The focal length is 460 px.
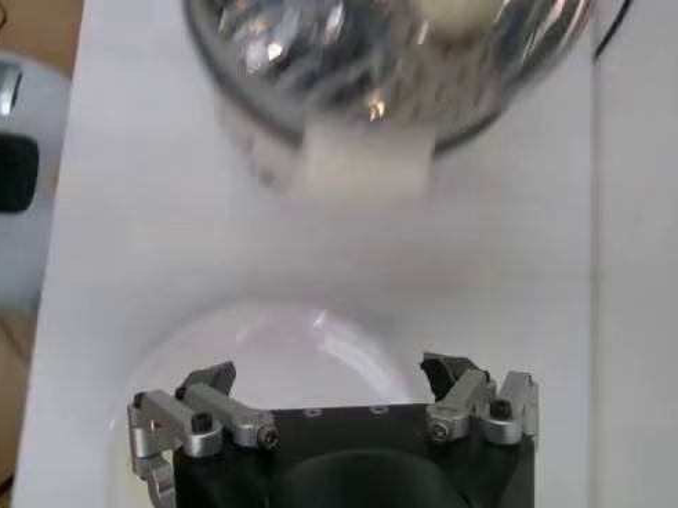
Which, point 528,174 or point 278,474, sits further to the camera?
point 528,174

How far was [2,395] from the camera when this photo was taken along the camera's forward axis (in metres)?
1.040

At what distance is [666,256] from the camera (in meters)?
0.454

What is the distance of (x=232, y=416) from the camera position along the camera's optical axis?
0.154m

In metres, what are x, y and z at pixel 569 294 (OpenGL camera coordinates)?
(0.263, -0.047, -0.537)

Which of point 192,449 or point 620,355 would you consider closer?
point 192,449

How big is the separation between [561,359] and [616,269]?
4.54 inches

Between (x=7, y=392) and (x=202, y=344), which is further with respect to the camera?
(x=7, y=392)

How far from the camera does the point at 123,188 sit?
46.0cm

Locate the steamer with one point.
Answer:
[391,69]

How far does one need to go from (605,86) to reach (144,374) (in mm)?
619

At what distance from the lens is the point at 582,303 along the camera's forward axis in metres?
0.538

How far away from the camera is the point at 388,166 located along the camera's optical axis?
1.011ft

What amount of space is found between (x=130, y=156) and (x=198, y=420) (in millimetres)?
396

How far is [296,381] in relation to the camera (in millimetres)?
461

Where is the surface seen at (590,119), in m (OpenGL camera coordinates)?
(0.303, 0.162, -0.572)

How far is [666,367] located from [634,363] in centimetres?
3.9

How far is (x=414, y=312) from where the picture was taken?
50.2 cm
